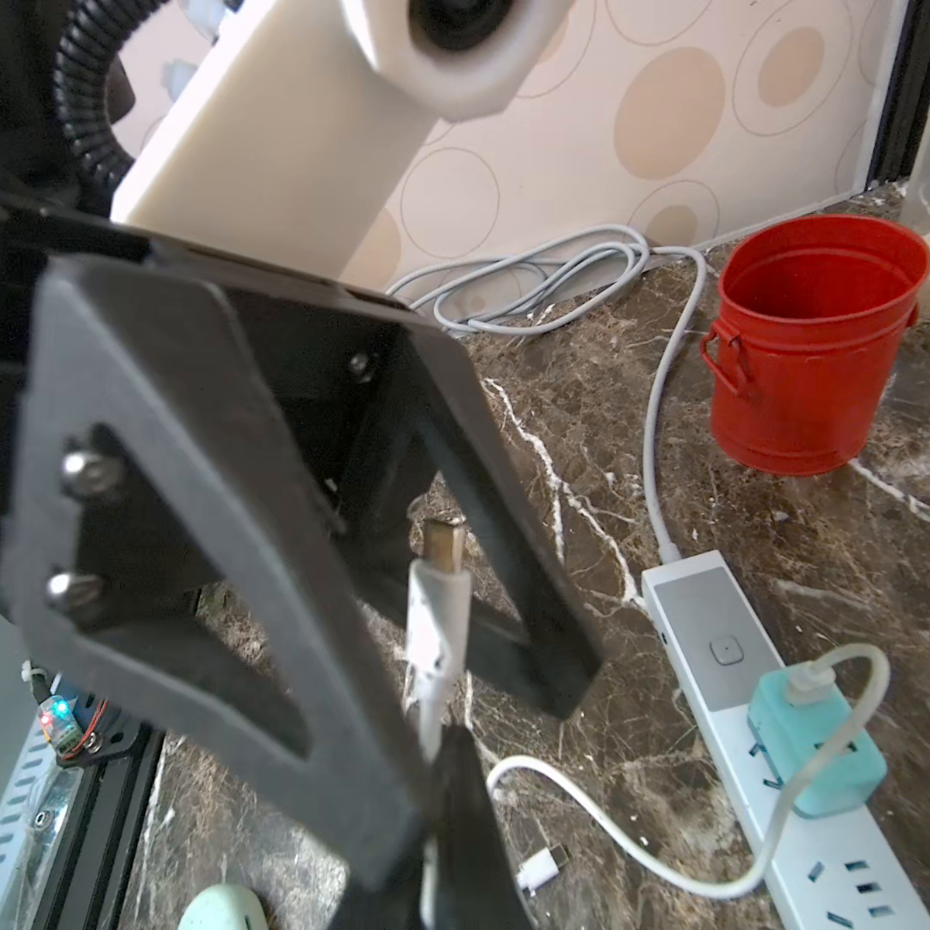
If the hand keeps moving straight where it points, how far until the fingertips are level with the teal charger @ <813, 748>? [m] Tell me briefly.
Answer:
0.063 meters along the approach axis.
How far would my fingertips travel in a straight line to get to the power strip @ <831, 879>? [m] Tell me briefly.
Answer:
0.208 meters away.
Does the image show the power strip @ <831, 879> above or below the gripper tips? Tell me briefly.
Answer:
In the image, the power strip @ <831, 879> is below the gripper tips.
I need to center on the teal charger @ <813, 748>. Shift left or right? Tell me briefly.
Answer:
Pretty sure it's right.
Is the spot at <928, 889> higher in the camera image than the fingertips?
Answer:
No.
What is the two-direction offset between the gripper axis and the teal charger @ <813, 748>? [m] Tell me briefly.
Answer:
You'd move 0.138 meters right and 0.082 meters down.
